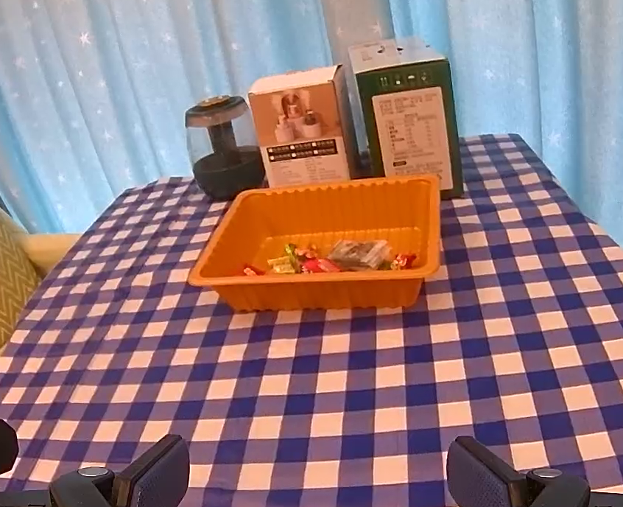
In this image, pixel <11, 23> is behind pixel <208, 505> by roughly 85.6 cm.
The depth of pixel <500, 47> is 91.7 cm.
The depth of pixel <590, 191> is 103.3 cm.
Seen from the camera, pixel <186, 99> lies at a depth of 123.4 cm.
Pixel <11, 23> lies at a distance from pixel <616, 287> of about 152.8 cm.
Pixel <616, 287> sits 54.8 cm from the camera.
